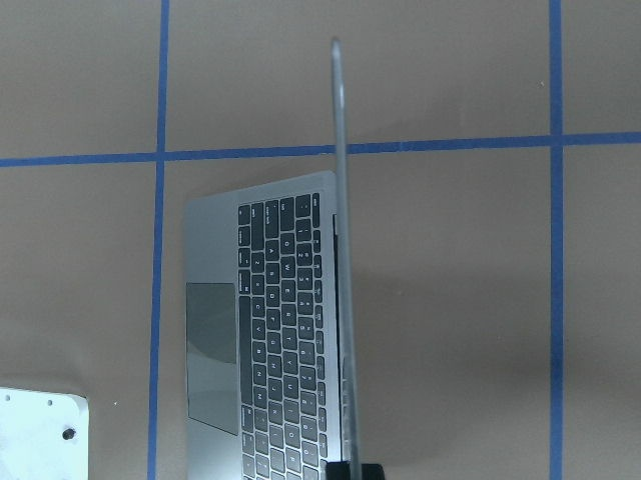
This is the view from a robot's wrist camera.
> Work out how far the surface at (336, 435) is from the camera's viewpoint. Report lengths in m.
0.371 m
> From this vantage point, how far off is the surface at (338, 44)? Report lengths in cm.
46.7 cm
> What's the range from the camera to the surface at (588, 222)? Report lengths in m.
0.406 m
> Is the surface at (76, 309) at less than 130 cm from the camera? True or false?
True
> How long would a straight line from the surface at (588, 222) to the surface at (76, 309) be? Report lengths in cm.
53.8 cm
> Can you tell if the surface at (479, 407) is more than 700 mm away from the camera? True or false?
False
